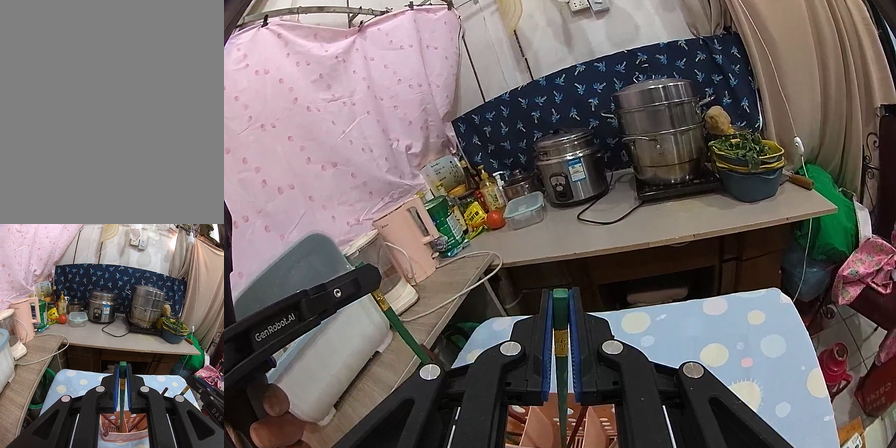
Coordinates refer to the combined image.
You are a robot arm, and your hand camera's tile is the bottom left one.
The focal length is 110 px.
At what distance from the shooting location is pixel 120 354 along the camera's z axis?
0.82 meters

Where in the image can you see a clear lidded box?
[78, 319]

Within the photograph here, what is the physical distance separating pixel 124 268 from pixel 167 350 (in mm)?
851

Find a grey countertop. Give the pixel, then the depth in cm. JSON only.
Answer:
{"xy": [122, 337], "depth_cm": 79.4}

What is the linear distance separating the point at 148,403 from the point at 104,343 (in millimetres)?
642

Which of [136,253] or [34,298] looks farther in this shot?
[136,253]

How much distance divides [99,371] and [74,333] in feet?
1.37

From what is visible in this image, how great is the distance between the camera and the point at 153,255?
0.97 metres

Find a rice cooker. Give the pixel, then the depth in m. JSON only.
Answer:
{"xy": [102, 306], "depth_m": 0.866}

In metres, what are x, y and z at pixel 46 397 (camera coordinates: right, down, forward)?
(-0.278, 0.251, 0.357)

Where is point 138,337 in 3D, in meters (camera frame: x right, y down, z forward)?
(0.197, 0.006, 0.839)

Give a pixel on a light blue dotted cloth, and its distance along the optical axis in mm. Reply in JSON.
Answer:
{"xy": [78, 382], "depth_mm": 464}

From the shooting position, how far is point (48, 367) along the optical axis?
70.9 cm

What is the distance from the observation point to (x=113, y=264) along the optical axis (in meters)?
1.03

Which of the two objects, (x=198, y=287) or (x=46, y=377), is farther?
(x=198, y=287)

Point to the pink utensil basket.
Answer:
(125, 435)

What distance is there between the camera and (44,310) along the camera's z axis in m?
0.67

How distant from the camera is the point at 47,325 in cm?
76.6

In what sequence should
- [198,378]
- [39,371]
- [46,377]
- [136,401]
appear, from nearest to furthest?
[136,401] → [198,378] → [39,371] → [46,377]

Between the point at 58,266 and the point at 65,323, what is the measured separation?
0.66 m

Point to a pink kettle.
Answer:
[26,317]

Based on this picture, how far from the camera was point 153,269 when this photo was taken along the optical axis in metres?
1.05

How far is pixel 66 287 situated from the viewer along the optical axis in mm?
1069
